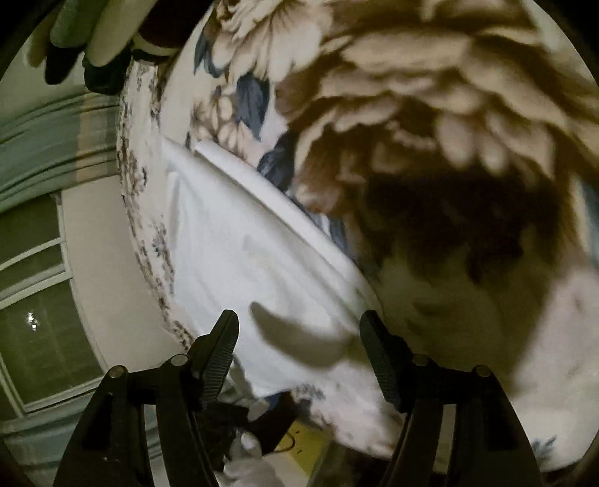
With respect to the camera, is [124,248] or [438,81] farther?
[124,248]

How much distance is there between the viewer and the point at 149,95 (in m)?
0.32

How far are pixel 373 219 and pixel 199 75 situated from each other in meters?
0.22

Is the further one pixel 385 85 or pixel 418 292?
pixel 418 292

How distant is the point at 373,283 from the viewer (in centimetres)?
11.7

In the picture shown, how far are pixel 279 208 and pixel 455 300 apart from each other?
110 millimetres

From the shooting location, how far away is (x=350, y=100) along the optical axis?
88 millimetres

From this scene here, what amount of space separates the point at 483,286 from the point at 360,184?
74 millimetres

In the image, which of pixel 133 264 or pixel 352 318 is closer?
pixel 352 318

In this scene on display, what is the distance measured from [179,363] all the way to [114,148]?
6.959ft

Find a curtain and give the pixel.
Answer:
(45, 142)

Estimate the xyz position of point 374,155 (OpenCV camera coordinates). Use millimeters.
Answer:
(34, -45, 92)

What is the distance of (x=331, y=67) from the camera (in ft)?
0.28

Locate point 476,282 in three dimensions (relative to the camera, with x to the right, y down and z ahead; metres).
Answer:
(0.076, 0.011, 0.077)

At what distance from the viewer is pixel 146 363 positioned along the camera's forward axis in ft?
4.34

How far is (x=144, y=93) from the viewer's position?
363 mm

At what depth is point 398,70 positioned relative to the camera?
0.07 meters

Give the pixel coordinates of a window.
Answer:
(34, 281)

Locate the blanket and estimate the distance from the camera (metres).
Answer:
(412,112), 0.072 metres

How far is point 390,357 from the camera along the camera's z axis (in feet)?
0.26
